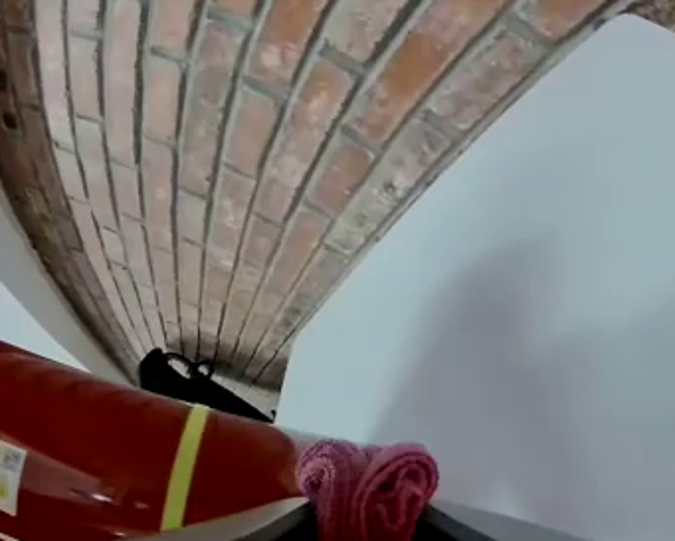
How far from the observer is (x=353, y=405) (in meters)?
0.304

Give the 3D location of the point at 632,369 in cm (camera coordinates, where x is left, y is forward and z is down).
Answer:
(-12.4, 8.7, 3.3)

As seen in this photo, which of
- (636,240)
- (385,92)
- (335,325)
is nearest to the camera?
(636,240)

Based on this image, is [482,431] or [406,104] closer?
[482,431]

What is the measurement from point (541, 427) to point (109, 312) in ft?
3.655

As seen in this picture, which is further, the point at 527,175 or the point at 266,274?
the point at 266,274

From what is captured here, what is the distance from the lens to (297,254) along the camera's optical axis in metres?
0.515

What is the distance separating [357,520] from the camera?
70 millimetres

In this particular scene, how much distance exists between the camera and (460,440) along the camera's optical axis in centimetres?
15.3

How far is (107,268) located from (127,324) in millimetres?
343

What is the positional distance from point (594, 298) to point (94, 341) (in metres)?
1.451

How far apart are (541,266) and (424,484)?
0.147 m

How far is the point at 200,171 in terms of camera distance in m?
0.413

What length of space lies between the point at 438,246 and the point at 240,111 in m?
0.267

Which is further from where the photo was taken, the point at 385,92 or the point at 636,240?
the point at 385,92

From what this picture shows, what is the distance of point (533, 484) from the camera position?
0.325 ft

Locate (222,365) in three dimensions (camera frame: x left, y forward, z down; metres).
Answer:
(0.441, 1.064, 0.341)

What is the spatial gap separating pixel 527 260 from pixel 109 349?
1.583 metres

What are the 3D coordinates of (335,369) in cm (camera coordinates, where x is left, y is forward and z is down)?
(0.4, 39.8, 13.6)

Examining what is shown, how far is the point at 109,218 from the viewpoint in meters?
0.514

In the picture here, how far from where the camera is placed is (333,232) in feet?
1.517

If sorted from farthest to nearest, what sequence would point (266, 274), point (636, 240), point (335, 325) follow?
point (266, 274)
point (335, 325)
point (636, 240)

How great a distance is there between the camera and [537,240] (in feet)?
0.565
